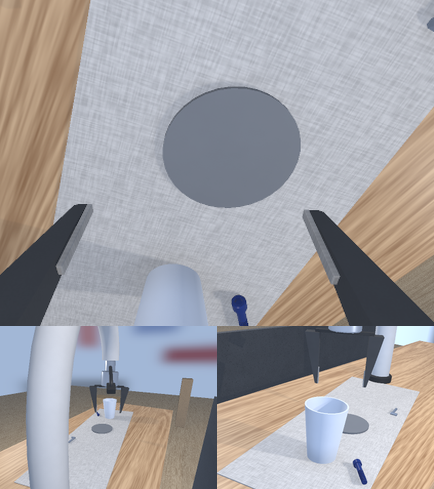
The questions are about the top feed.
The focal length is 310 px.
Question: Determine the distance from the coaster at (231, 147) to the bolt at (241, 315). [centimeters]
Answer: ~19.6 cm

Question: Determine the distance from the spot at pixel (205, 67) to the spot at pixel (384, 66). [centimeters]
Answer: ~11.6 cm

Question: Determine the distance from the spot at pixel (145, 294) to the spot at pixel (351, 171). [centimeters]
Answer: ~20.5 cm

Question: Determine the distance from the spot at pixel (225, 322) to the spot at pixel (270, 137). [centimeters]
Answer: ~23.6 cm

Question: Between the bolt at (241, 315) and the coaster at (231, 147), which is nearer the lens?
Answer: the coaster

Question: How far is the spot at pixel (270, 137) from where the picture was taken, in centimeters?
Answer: ~22.9 cm

